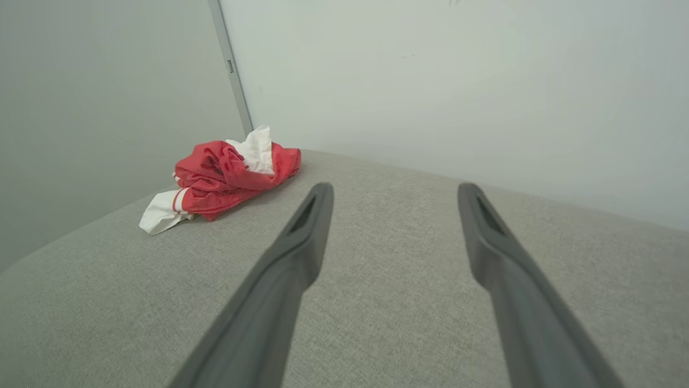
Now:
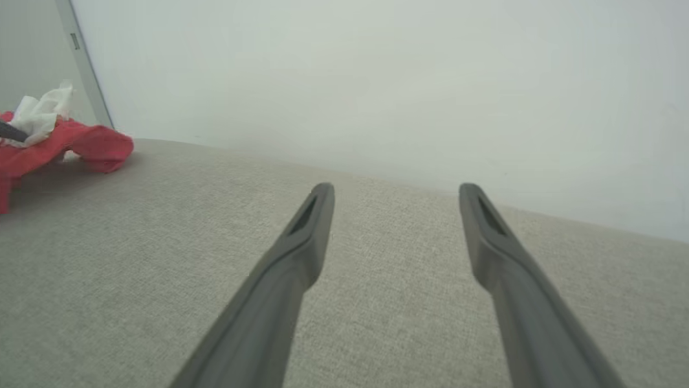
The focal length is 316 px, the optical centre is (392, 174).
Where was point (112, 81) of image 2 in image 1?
[257, 98]
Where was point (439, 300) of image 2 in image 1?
[608, 301]
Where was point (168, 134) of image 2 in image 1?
[301, 142]
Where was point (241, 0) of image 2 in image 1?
[377, 29]
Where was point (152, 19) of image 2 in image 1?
[296, 47]
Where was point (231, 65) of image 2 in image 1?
[363, 85]
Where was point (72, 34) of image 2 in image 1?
[228, 60]
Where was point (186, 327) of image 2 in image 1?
[408, 303]
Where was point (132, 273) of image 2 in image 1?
[350, 260]
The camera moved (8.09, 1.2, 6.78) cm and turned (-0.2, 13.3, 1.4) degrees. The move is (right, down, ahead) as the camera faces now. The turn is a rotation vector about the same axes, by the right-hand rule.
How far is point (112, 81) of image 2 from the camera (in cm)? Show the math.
Match in image 1: (257, 98)
Lens distortion: too large to triangulate
Depth by eye ≈ 77.1 cm
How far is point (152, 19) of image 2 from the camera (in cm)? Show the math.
Match in image 1: (296, 47)
Lens distortion: too large to triangulate
Depth by eye ≈ 63.7 cm
